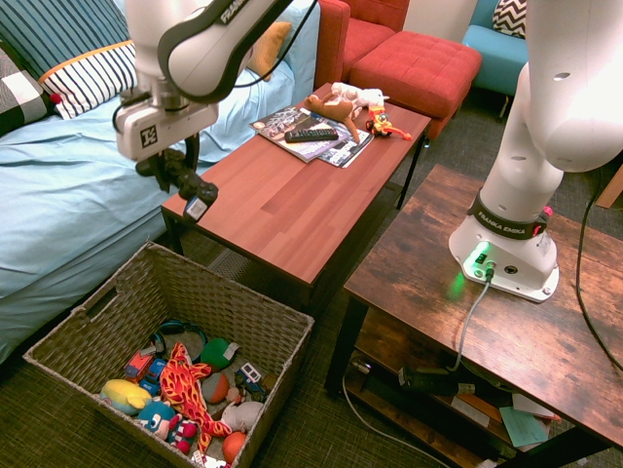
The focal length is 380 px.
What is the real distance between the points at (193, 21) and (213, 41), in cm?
3.1
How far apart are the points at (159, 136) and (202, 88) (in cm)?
18.3
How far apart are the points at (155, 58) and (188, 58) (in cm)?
12.4
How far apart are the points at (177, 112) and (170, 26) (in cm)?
13.1
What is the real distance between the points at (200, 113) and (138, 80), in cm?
12.0
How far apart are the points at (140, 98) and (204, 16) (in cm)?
19.6
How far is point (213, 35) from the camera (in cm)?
44.6
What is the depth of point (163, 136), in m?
0.628
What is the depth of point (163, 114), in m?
0.607
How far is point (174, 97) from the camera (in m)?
0.586
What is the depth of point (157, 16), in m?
0.506
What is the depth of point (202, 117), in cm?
68.8
